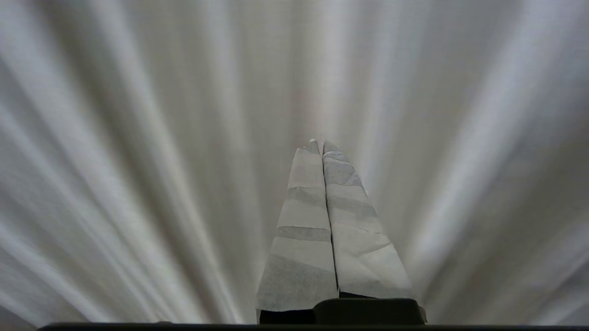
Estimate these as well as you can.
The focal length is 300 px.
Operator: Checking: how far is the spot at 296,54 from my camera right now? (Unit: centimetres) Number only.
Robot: 35
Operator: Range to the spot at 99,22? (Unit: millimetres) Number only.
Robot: 322
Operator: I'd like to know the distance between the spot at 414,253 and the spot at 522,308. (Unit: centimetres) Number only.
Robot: 25
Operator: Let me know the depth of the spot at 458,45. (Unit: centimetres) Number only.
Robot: 32
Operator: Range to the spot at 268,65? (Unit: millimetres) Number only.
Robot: 357
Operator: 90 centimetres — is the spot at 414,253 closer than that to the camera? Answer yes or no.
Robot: Yes
